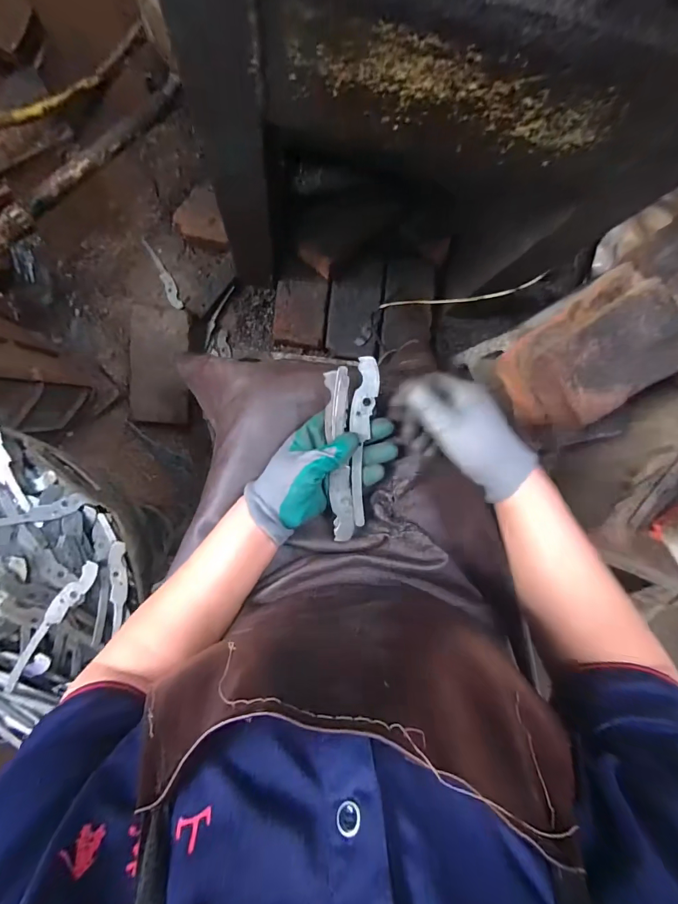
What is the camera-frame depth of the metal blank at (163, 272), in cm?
84.7
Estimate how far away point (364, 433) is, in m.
0.390
